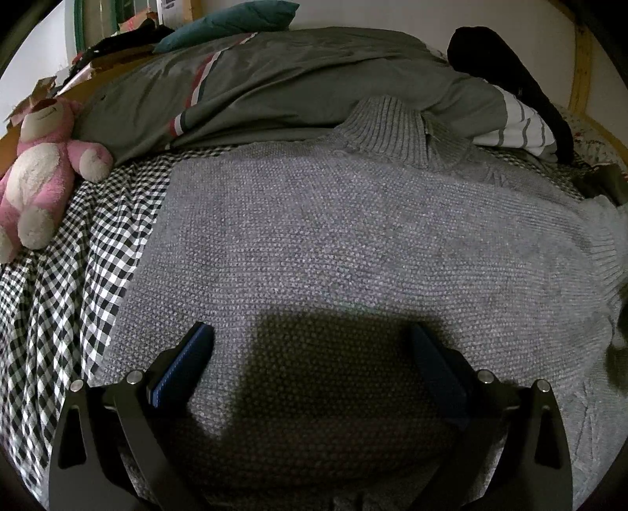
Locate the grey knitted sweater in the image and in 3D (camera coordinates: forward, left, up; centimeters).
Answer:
[334, 236], at (12.9, -1.2, 1.3)

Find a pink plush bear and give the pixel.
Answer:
(43, 169)

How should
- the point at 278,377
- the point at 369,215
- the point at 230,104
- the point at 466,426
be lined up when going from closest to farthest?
1. the point at 466,426
2. the point at 278,377
3. the point at 369,215
4. the point at 230,104

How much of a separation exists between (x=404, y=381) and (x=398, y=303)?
0.037 m

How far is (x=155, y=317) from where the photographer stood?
0.326 feet

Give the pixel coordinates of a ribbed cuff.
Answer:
(605,244)

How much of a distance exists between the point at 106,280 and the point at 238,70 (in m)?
0.307

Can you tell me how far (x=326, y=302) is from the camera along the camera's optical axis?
0.107 meters

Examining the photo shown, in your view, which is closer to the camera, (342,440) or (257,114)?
(342,440)

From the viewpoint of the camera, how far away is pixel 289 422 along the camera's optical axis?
77mm

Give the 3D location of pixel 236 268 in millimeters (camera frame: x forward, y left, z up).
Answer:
(118, 38, -4)

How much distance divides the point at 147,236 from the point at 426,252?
0.211m

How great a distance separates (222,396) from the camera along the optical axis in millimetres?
81

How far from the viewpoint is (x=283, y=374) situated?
3.48 inches

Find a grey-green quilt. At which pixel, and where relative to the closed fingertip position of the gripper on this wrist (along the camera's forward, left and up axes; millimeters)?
(294,79), offset (106, 20, 258)

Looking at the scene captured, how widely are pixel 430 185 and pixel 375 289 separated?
10.3cm

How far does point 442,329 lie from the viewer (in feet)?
0.331

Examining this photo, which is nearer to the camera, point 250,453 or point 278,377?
point 250,453

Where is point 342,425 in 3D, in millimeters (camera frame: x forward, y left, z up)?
(75, -12, -63)

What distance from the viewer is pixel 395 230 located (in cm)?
13.4

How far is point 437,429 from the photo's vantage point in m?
0.068
